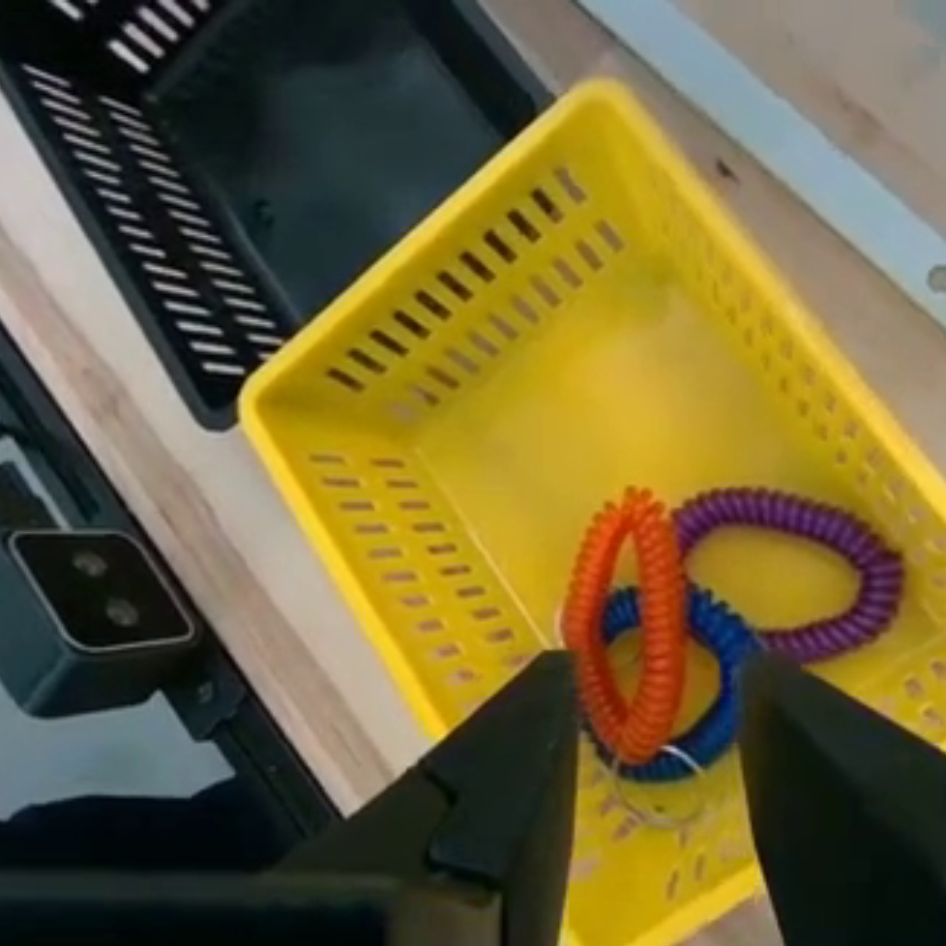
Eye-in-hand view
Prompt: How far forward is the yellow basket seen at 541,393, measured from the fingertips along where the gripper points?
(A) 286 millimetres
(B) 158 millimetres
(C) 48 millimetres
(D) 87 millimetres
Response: B

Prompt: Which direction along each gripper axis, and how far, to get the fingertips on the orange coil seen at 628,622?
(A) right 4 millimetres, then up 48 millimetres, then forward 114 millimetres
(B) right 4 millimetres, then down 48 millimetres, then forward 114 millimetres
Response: B

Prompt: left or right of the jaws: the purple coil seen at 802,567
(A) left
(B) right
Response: B

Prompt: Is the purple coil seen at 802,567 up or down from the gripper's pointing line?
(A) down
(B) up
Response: A

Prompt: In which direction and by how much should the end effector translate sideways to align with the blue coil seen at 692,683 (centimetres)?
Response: right 2.0 centimetres

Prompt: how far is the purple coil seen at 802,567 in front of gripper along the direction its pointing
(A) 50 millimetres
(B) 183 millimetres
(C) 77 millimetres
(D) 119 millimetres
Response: D

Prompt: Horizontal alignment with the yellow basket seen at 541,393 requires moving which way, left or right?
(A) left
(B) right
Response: A

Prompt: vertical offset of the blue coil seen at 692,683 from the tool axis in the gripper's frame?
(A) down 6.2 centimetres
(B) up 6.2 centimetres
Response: A

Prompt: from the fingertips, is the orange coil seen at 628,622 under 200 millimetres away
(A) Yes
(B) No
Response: A

